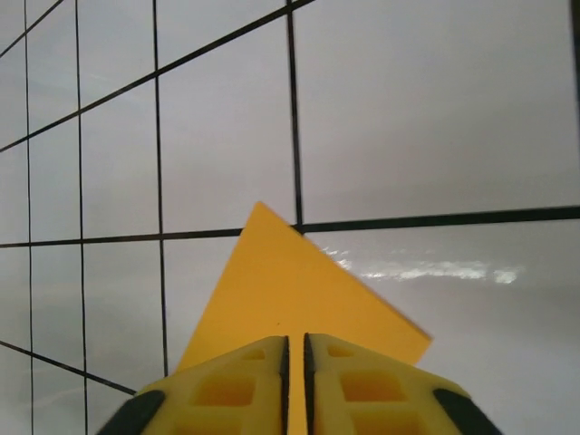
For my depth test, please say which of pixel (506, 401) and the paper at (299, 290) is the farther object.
The paper at (299, 290)
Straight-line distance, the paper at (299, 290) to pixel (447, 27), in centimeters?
11.5 cm
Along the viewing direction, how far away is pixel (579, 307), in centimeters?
10.2 cm
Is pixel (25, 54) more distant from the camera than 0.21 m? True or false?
True
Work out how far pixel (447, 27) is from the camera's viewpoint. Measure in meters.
0.122 m
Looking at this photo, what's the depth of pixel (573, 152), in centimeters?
10.3 cm
